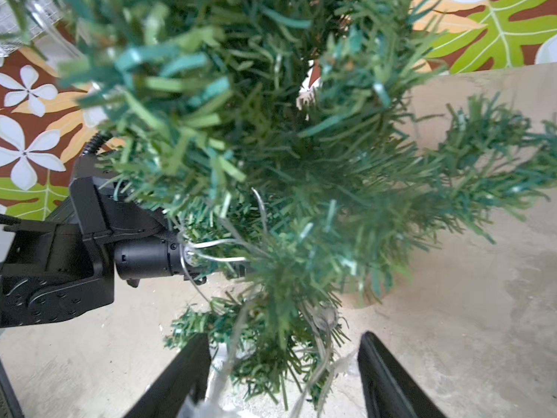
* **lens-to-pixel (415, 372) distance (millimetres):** 230
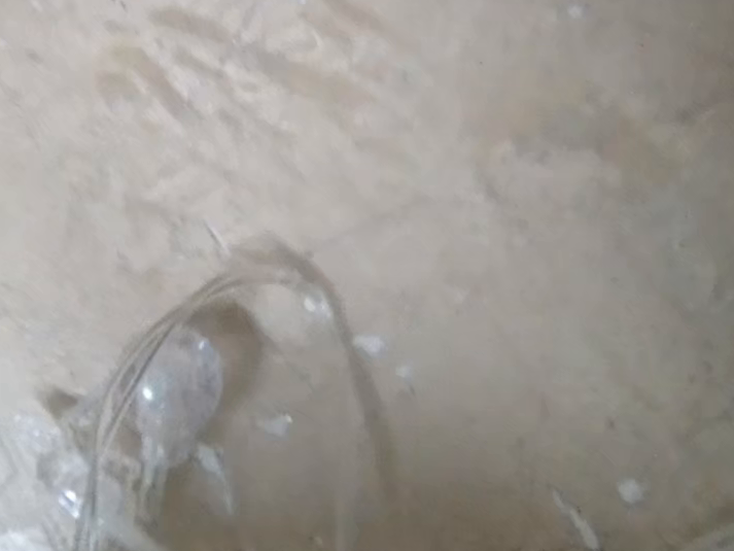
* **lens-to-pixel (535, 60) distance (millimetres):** 124
